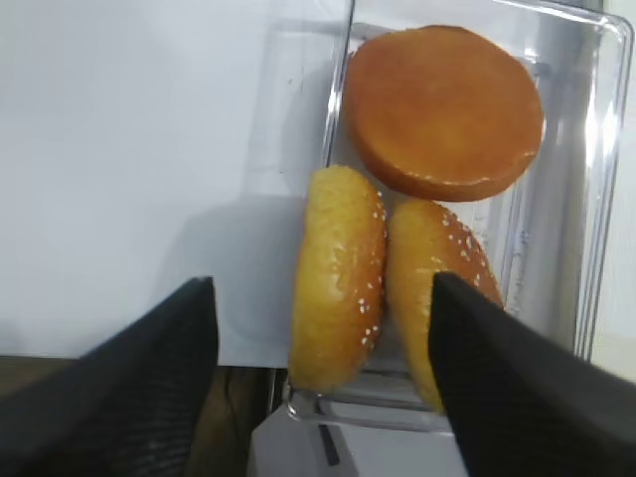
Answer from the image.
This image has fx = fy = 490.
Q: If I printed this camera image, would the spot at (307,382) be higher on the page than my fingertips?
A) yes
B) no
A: B
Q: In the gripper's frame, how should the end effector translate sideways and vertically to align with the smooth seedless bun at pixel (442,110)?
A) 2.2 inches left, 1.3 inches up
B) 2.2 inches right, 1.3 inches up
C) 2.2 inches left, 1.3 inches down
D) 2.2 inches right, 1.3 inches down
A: B
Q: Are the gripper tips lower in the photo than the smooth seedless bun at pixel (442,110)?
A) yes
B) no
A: A
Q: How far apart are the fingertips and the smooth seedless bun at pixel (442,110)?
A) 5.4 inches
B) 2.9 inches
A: A
